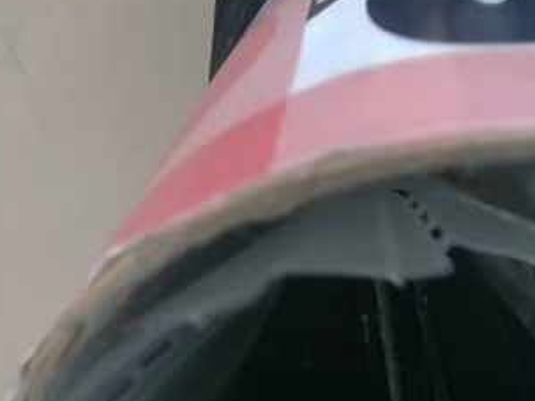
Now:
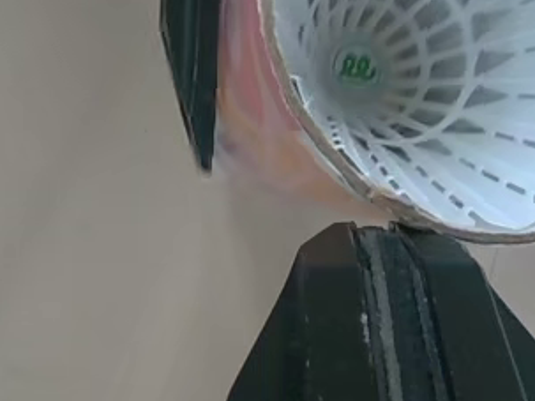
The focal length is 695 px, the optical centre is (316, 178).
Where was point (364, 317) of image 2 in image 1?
on the gripper
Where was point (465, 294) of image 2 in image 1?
on the gripper
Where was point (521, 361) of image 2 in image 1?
on the gripper
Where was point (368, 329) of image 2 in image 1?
on the gripper
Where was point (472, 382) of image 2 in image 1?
on the gripper
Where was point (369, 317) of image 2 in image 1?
on the gripper
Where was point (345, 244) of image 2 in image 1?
on the gripper
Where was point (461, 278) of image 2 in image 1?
on the gripper
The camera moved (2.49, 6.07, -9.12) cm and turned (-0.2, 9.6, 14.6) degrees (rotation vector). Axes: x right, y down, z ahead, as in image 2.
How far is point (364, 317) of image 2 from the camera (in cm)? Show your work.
Match in image 1: it moves with the camera, so can't triangulate
Estimated depth ≈ 6.8 cm
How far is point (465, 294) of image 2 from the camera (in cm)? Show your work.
Match in image 1: it moves with the camera, so can't triangulate
Estimated depth ≈ 7.1 cm
